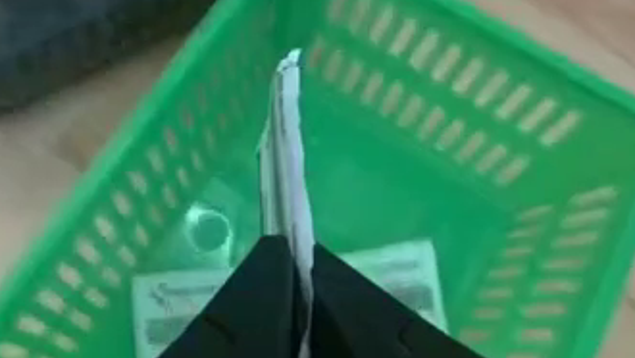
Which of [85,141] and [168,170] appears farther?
[85,141]

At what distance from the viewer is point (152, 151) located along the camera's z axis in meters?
0.150

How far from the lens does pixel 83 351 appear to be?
0.169m

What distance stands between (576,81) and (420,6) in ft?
0.144

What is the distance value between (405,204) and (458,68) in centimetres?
4.8

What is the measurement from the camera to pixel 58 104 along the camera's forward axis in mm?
195

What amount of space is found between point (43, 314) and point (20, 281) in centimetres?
1.8

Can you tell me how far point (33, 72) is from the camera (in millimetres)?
167

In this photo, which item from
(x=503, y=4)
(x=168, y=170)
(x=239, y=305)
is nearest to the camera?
(x=239, y=305)

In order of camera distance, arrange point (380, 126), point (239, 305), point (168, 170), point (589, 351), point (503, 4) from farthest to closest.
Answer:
1. point (503, 4)
2. point (380, 126)
3. point (168, 170)
4. point (589, 351)
5. point (239, 305)

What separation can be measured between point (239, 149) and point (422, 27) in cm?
6.8

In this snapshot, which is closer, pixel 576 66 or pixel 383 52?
pixel 576 66

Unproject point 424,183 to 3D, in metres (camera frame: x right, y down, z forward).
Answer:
(0.034, 0.001, 0.209)

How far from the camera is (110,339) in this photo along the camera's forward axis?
17.4cm

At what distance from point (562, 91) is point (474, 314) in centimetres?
7.0

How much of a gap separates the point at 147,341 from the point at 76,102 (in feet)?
0.266

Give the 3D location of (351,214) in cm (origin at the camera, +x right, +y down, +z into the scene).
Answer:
(1.0, 1.1, 20.1)

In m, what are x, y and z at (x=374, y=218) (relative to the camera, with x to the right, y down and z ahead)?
(0.017, 0.012, 0.202)

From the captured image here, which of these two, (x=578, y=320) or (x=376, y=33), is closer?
(x=578, y=320)

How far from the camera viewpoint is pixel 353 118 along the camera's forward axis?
0.212 metres

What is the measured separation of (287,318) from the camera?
7.6 centimetres

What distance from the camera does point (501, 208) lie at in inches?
8.26

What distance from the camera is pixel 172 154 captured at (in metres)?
0.162
